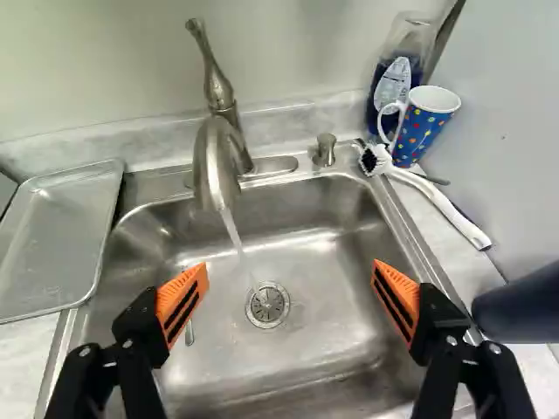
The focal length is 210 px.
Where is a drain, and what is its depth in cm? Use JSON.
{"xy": [267, 306], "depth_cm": 52.8}
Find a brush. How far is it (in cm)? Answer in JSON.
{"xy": [453, 216], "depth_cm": 38.1}
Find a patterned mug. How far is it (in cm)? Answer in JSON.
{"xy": [422, 131], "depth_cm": 38.5}
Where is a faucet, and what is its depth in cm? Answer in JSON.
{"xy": [213, 167], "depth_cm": 21.6}
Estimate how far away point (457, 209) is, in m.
0.386
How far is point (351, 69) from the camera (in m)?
0.441
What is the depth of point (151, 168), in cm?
48.9
